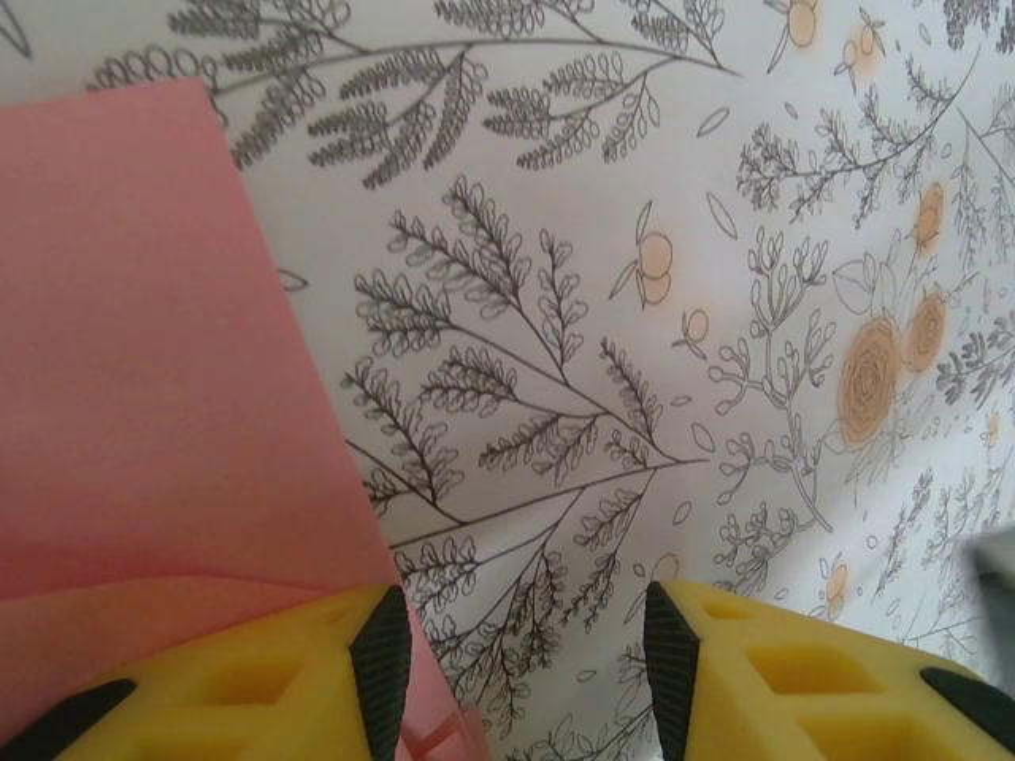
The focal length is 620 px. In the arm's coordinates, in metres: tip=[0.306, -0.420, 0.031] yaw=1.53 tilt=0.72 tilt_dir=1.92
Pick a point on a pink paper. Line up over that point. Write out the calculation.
Pink paper: at (157, 365)
Where the gripper would land: (474, 574)
Gap right in the image: about -0.043 m
Gap up in the image: about 0.041 m
Image right, in the arm's axes = (cos(yaw), sin(yaw)) = (cos(1.53), sin(1.53)) = (0.041, 0.999)
Image up, in the arm's axes = (-sin(yaw), cos(yaw)) = (-0.999, 0.041)
Move = gap right * image right + gap up * image up = -0.043 * (0.041, 0.999) + 0.041 * (-0.999, 0.041) = (-0.043, -0.041) m
Goal = tip + move = (0.306, -0.420) + (-0.043, -0.041) = (0.263, -0.461) m
Length of the move = sqrt((-0.043)^2 + (-0.041)^2) = 0.059 m
Already lined up (within 0.02 m)? 0.059 >= 0.02, so no
